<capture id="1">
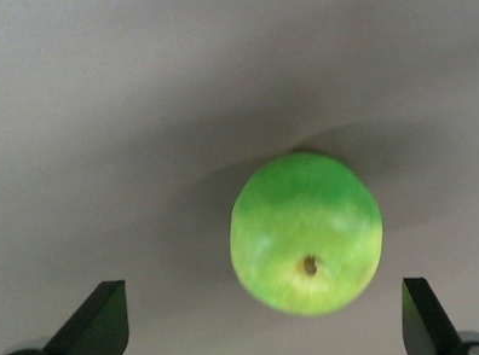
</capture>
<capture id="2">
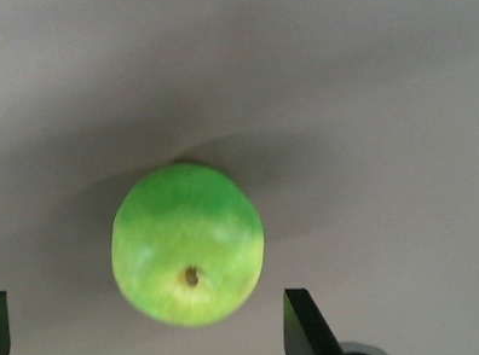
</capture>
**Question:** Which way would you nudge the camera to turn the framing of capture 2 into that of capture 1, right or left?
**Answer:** Left.

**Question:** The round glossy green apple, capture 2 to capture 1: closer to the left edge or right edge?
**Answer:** Right edge.

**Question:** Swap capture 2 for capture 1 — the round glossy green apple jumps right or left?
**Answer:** Right.

